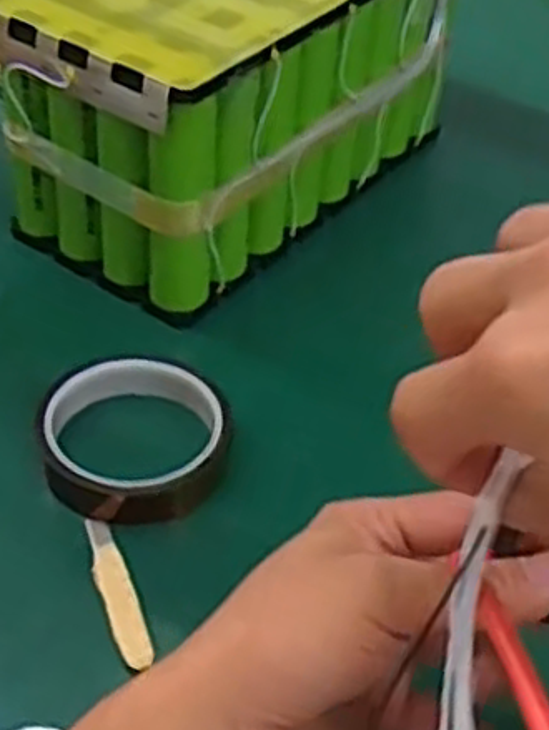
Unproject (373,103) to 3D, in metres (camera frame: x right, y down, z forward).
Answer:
(0.058, -0.154, 0.640)

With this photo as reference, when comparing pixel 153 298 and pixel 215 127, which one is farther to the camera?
pixel 153 298

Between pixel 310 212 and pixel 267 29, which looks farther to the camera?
pixel 310 212

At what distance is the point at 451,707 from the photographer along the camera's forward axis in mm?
275

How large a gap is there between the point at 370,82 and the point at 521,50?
0.223m

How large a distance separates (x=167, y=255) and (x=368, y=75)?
0.167 meters

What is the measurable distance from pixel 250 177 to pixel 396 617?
1.053ft

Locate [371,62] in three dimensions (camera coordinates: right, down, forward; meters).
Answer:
(0.055, -0.173, 0.620)

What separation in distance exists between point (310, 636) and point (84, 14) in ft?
1.152

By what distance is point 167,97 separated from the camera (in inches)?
19.26

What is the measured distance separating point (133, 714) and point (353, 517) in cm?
9.1

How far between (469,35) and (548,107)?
78 millimetres

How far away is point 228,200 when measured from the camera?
0.560 metres

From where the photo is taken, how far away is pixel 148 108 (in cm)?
49.8

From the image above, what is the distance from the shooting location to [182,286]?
569 millimetres

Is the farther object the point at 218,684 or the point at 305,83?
the point at 305,83

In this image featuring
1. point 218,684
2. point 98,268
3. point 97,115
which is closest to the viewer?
point 218,684

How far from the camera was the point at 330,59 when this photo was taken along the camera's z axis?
0.580m

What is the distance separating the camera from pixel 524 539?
12.73 inches

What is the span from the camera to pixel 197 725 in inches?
11.63

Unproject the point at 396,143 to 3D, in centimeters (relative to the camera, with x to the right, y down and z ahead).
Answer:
(7.8, -14.2, 69.5)

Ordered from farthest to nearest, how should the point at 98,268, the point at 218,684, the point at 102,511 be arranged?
the point at 98,268
the point at 102,511
the point at 218,684

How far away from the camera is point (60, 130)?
0.561m
